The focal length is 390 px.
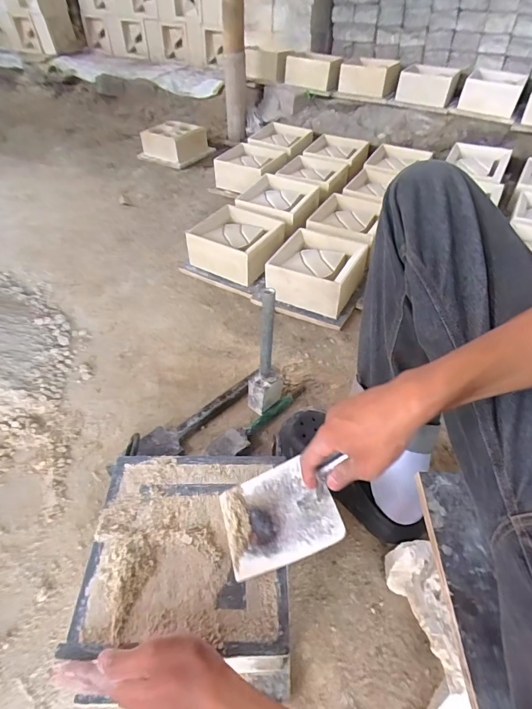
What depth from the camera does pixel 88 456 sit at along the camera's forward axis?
0.71m

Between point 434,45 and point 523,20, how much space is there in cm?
34.2

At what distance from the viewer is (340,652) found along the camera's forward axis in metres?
0.51

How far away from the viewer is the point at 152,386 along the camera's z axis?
0.83 meters

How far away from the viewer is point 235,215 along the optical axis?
114.5 centimetres

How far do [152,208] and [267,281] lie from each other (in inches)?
25.73

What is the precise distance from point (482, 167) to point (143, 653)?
67.14 inches

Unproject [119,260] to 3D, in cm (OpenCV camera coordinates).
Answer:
(-43.3, -27.6, 114.4)

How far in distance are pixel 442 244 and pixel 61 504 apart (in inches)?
27.09

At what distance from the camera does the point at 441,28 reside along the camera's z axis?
174.4 centimetres

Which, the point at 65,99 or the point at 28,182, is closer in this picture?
the point at 28,182

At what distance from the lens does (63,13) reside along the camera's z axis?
203.3cm

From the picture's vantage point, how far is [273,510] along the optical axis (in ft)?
1.54

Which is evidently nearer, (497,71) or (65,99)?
(497,71)

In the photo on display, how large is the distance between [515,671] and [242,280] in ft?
2.95

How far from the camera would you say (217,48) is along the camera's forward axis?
83.05 inches

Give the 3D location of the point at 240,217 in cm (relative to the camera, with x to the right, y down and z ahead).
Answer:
(-7.4, -40.2, 113.9)

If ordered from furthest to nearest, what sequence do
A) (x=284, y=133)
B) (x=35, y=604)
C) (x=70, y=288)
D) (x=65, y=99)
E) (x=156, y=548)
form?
1. (x=65, y=99)
2. (x=284, y=133)
3. (x=70, y=288)
4. (x=35, y=604)
5. (x=156, y=548)

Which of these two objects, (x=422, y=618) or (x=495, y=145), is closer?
(x=422, y=618)

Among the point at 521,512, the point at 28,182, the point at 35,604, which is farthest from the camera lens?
the point at 28,182

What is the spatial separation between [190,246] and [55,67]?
1727 millimetres

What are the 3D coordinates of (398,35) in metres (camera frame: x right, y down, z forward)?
(0.621, -1.497, 1.823)

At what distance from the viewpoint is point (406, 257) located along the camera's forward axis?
465 mm
